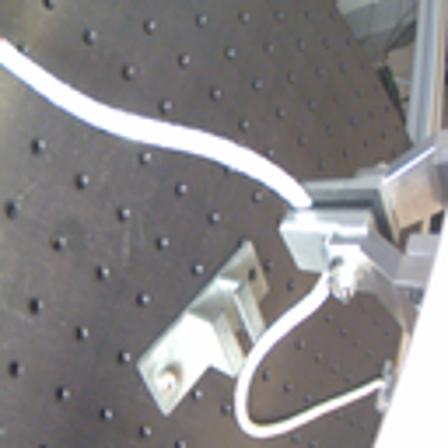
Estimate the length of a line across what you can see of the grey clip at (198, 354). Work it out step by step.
Physical span ≈ 8.4 cm
Opposite edges: (157, 400), (263, 284)
Span in the image = sqrt((263 - 157)^2 + (400 - 284)^2) = 157 px
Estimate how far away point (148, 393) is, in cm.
18.5
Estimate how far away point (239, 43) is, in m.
0.222
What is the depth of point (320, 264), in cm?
13.3
